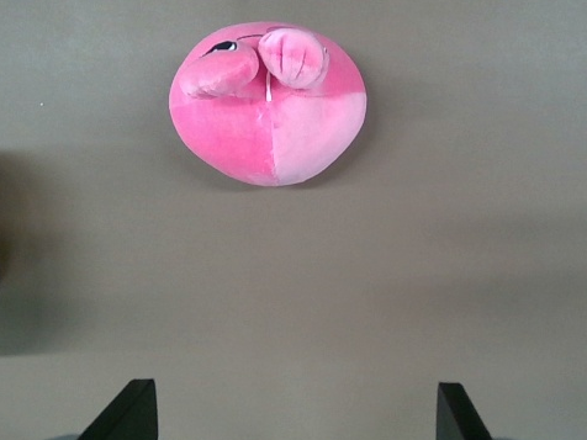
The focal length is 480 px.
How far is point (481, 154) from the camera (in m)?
0.547
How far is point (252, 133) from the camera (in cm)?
40.8
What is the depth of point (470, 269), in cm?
57.9
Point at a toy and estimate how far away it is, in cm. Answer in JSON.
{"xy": [270, 105], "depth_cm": 39.4}
